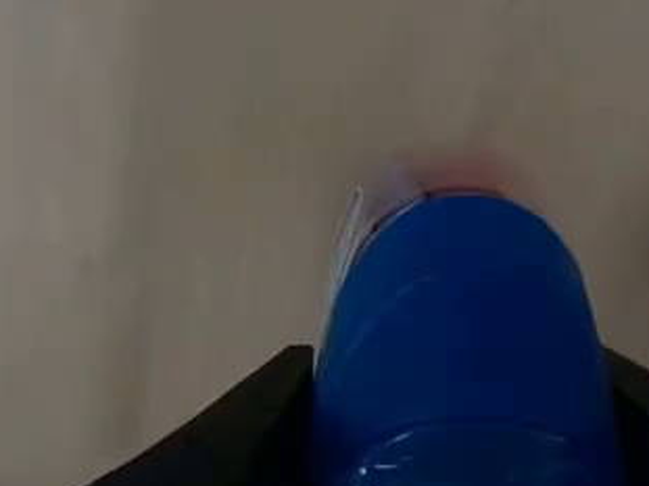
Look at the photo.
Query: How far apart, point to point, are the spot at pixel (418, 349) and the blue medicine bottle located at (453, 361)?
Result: about 0.5 centimetres
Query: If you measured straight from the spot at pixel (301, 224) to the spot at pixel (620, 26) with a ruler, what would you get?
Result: about 9.3 centimetres
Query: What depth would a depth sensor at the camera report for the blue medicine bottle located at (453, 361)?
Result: about 7.8 centimetres
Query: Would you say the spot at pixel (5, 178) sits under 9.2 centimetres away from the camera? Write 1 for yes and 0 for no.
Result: 0
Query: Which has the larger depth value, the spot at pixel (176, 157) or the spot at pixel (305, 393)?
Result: the spot at pixel (176, 157)
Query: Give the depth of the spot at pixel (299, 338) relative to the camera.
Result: about 18.6 centimetres
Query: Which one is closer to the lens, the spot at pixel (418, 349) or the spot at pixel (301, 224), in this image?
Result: the spot at pixel (418, 349)
